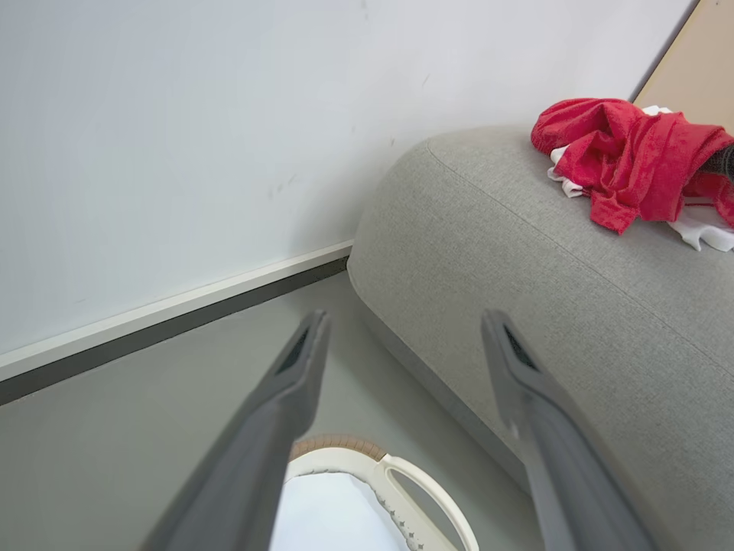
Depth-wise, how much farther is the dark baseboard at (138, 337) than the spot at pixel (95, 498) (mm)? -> 120 millimeters
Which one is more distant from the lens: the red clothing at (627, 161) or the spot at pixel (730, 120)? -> the spot at pixel (730, 120)
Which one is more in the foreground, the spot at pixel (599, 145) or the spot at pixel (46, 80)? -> the spot at pixel (46, 80)
